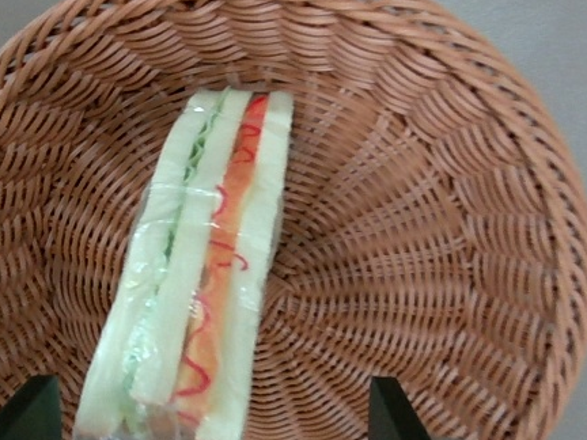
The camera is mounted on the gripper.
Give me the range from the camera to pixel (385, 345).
~27.6 centimetres.
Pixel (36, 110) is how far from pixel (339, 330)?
~17.8 centimetres.
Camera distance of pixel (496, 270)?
~25.1 centimetres.
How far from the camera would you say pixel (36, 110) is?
~21.6 centimetres.
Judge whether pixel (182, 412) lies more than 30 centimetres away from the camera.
Nope.
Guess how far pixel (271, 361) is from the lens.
~28.1 centimetres.
